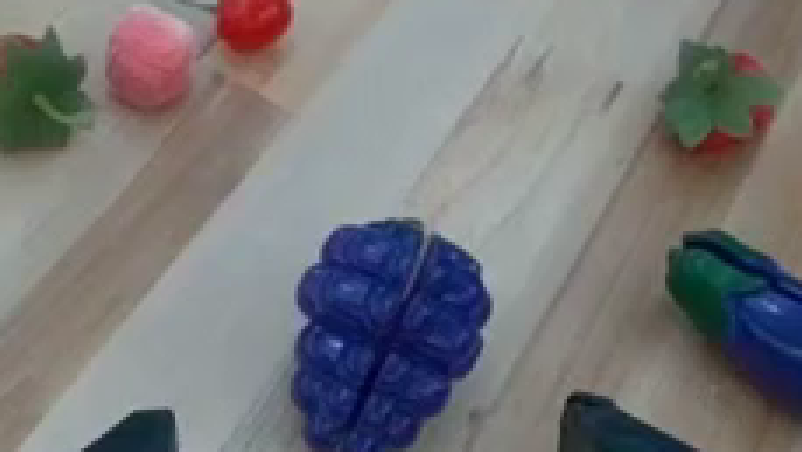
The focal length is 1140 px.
1. To grasp the roundish purple fruit, what opening width is needed?
a. 0.096 m
b. 0.045 m
b
2. Camera-to-roundish purple fruit range?
a. 0.918 m
b. 0.506 m
c. 0.279 m
c
